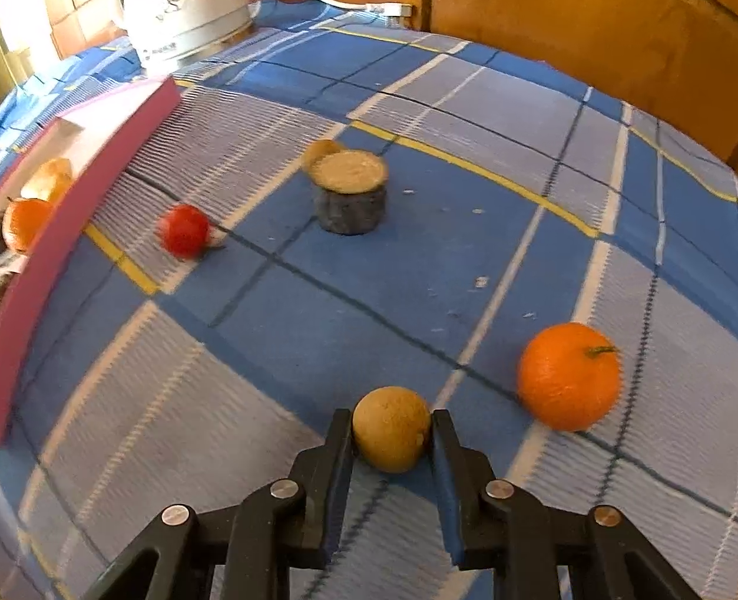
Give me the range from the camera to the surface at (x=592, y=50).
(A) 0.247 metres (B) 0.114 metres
A

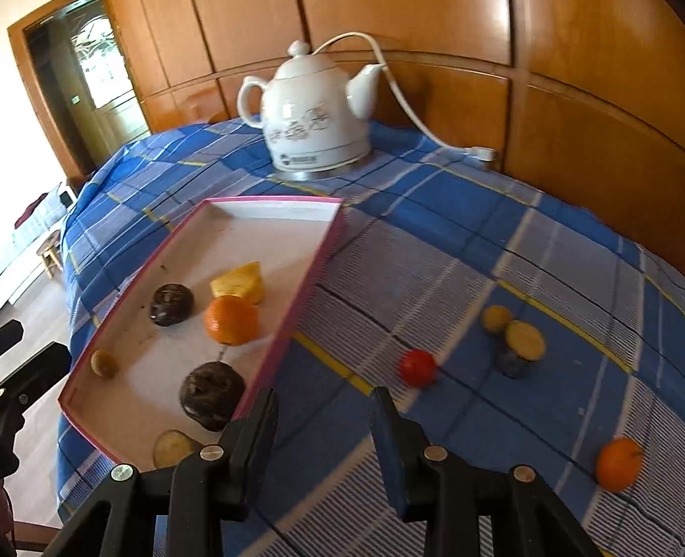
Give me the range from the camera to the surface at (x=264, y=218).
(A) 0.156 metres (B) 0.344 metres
B

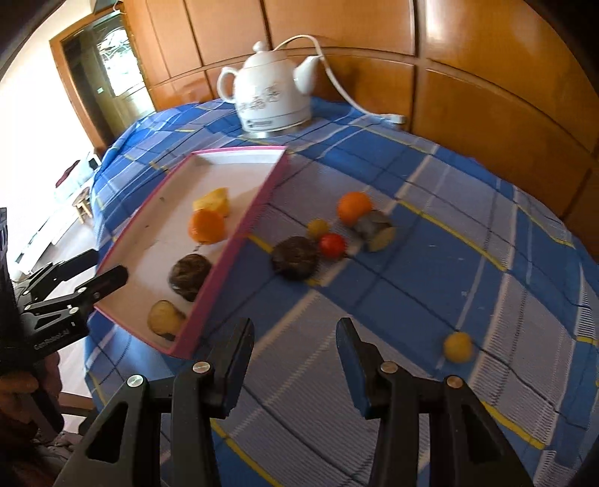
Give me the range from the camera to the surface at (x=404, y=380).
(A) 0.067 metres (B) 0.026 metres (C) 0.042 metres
A

